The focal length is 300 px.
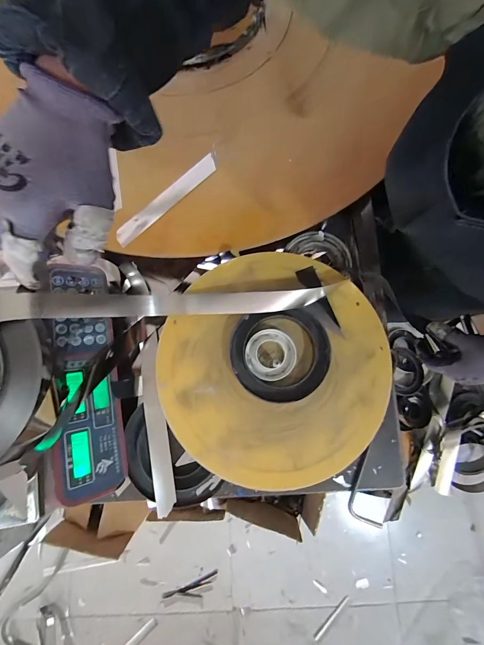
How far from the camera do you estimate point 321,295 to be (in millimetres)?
430

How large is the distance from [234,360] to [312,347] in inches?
4.50

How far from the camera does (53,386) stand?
0.385 meters

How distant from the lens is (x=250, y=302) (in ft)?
1.379

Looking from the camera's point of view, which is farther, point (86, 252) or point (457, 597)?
point (457, 597)

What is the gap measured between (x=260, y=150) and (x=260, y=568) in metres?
1.276

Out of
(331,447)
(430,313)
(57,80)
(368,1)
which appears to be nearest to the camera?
(57,80)

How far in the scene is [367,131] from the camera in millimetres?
483

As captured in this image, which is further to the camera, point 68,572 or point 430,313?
point 68,572

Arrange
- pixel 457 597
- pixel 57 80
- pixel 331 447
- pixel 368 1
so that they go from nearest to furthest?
pixel 57 80 < pixel 368 1 < pixel 331 447 < pixel 457 597

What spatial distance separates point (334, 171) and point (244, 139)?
0.155 metres

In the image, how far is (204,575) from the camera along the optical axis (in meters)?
1.076

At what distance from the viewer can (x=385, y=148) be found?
0.476 metres

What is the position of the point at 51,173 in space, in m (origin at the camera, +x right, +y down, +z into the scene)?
(-0.123, -0.097, 0.194)

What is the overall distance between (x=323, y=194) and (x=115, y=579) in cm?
140.0

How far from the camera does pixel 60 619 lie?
1.039 metres

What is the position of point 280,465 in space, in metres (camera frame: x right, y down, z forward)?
(0.053, 0.197, 0.412)

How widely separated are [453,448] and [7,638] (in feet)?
5.092

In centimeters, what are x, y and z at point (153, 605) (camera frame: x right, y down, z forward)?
(-31.4, 100.1, 105.9)

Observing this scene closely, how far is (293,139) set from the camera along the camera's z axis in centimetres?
50.3

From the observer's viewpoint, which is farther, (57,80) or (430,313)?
(430,313)

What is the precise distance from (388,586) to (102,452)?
1.197 meters

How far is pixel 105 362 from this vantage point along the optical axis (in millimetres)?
441
